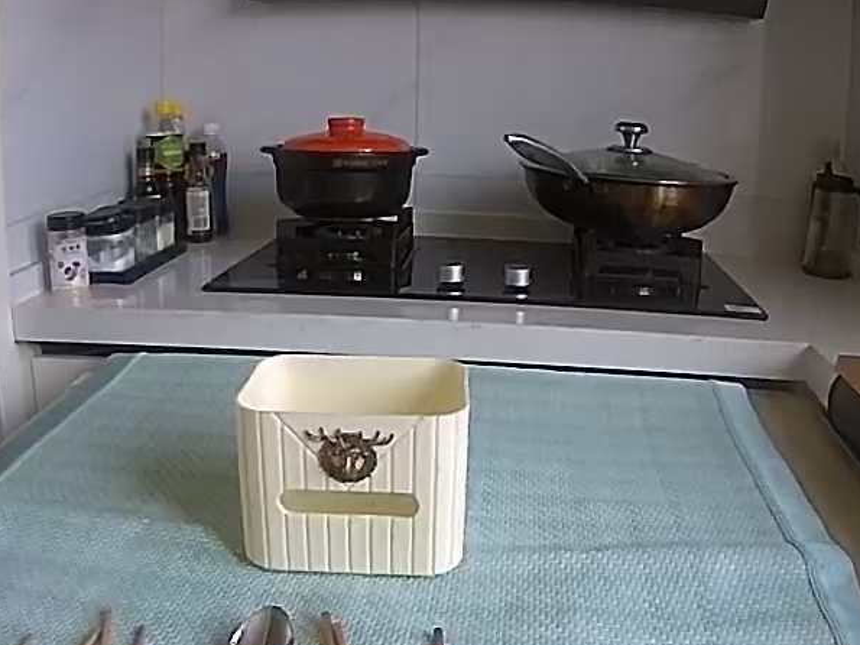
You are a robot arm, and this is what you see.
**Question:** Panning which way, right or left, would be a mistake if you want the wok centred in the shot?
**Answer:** left

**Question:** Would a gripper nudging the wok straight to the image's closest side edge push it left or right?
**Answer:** right

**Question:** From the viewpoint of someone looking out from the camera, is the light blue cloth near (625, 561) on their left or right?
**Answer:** right

